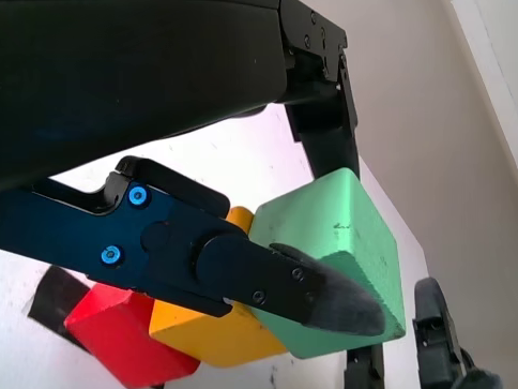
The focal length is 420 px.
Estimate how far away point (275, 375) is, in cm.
31.2
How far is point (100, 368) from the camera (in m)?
0.19
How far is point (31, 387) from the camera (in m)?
0.16
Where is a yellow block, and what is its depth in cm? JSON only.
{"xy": [233, 340], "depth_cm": 16.6}
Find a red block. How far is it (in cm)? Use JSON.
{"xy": [109, 320], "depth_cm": 17.3}
